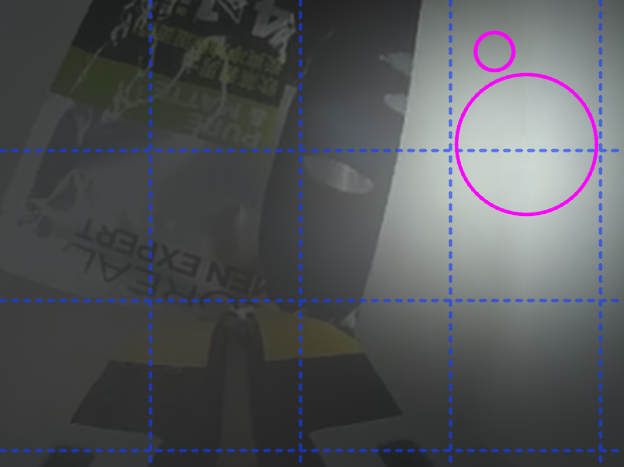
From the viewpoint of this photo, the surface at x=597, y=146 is 172 mm away.
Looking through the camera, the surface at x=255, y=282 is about 134 mm away.
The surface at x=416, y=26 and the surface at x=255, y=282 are 111 mm apart.
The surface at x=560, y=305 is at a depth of 161 mm.
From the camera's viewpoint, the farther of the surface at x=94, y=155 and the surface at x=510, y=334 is the surface at x=510, y=334.
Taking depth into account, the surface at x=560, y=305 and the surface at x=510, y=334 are 28 mm apart.
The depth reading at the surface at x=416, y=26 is 154 mm.
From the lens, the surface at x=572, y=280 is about 164 mm away.
